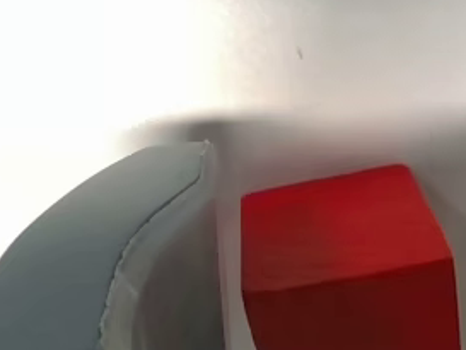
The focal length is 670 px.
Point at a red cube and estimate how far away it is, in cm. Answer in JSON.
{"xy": [347, 282], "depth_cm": 12.3}
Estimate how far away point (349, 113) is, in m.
0.149
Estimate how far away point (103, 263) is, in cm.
8.9
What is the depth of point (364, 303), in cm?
12.5
